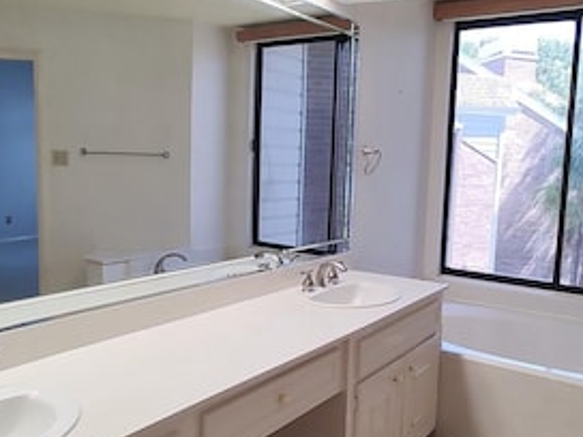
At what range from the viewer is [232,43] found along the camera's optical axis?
207cm

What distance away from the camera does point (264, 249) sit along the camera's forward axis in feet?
7.52

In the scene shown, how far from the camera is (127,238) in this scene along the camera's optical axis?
175 centimetres

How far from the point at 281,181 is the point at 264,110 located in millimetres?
311

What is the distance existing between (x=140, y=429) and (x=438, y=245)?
274 cm

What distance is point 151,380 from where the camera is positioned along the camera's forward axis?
4.35 feet

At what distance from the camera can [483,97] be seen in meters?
3.33

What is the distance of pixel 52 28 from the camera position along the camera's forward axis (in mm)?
1522

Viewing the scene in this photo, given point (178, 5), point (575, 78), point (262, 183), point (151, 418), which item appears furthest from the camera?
point (575, 78)

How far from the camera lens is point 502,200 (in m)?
3.32

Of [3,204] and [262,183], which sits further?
[262,183]

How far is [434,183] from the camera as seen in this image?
3.50 meters

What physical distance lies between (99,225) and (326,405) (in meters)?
0.96

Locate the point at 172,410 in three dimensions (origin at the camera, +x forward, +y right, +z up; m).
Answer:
(1.17, -0.25, -0.41)

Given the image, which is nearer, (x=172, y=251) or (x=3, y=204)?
(x=3, y=204)

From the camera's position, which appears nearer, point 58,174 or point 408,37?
point 58,174

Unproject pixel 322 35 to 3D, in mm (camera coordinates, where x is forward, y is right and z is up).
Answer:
(2408, 144, 798)

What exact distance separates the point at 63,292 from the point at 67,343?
0.47 ft

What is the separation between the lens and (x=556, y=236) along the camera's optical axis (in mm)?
3133

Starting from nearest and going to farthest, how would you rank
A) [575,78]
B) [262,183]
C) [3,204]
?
[3,204], [262,183], [575,78]

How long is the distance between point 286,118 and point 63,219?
3.56 ft

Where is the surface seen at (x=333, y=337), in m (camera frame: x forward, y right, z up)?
(1.73, 0.14, -0.38)

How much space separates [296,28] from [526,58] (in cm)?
163
